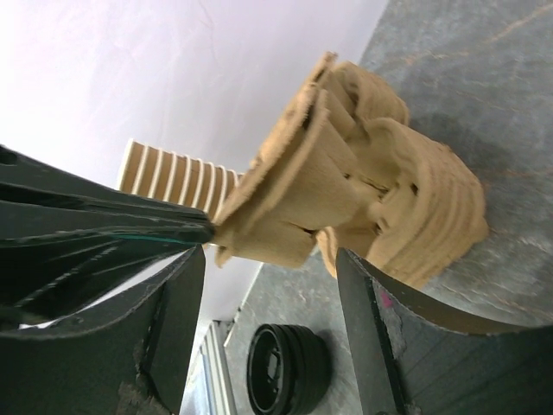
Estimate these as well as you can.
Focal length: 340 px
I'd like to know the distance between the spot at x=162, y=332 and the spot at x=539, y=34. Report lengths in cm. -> Taking depth into account, the spot at x=162, y=332 and the spot at x=539, y=34 are 31.6 centimeters apart.
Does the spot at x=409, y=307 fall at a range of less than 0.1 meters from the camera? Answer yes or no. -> yes
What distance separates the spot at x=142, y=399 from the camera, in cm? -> In this image, the depth of the spot at x=142, y=399 is roughly 7.9 centimeters.
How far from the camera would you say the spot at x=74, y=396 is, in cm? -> Relative to the camera, the spot at x=74, y=396 sits at a depth of 5.7 centimeters.
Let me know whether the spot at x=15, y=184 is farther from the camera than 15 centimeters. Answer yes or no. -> no
